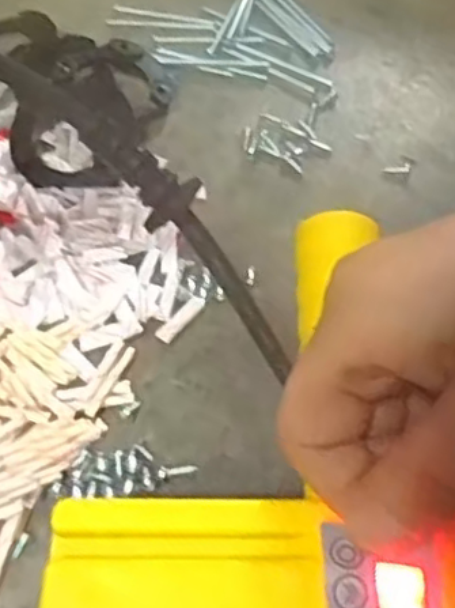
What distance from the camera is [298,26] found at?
1.395 feet

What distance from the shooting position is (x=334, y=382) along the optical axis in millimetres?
191

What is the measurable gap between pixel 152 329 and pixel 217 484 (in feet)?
0.22

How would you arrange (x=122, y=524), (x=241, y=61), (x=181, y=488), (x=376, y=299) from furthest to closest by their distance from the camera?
(x=241, y=61), (x=181, y=488), (x=122, y=524), (x=376, y=299)

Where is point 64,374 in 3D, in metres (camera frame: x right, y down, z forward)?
(-0.061, 0.026, 0.299)

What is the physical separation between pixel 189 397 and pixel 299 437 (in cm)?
10.2

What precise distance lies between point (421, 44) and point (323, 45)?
0.189 feet

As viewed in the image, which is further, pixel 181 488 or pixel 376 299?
pixel 181 488

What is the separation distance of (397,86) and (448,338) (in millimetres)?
259

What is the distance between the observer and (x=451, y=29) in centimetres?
43.7

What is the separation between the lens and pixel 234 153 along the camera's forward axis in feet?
1.21

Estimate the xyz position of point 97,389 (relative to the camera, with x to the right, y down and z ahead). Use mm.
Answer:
(-48, 31, 296)

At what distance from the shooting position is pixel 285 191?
0.36 meters

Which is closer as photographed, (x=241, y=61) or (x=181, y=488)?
(x=181, y=488)

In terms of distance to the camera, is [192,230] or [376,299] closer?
[376,299]

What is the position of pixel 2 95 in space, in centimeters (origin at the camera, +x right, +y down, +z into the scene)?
(-11.4, -10.6, 38.6)

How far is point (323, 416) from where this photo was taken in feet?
0.64

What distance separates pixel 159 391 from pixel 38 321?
56 millimetres

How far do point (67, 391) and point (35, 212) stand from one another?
87mm

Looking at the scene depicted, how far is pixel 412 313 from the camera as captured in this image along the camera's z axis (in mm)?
181

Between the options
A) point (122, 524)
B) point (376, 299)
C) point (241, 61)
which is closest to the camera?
point (376, 299)

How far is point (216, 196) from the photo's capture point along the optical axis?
35.3 centimetres

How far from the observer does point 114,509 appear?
21.8 centimetres
